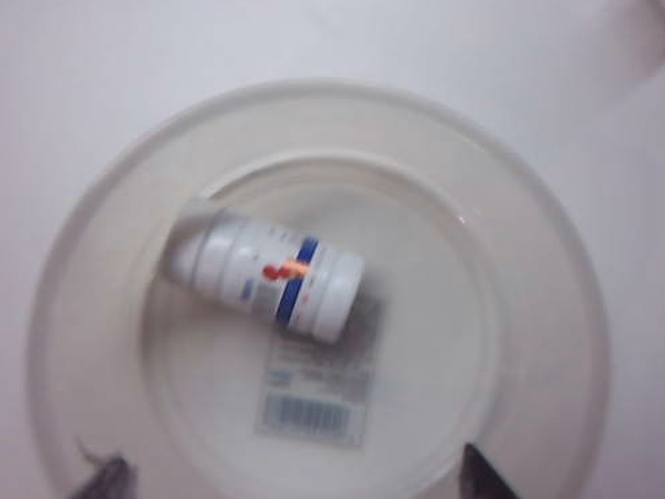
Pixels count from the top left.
The depth of the spot at x=56, y=476 is 23.3 centimetres.
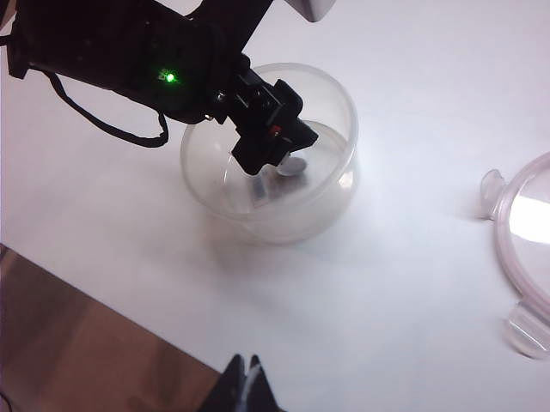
The depth of the spot at x=111, y=279 is 39.4 centimetres.
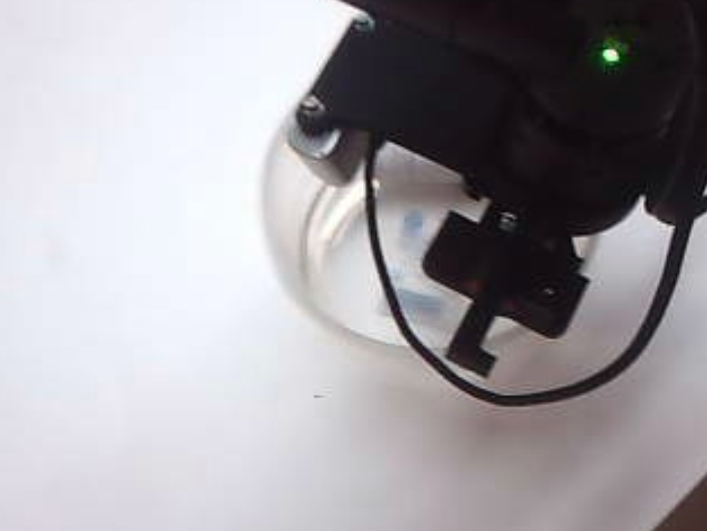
The depth of the spot at x=156, y=346 is 51.9 centimetres.
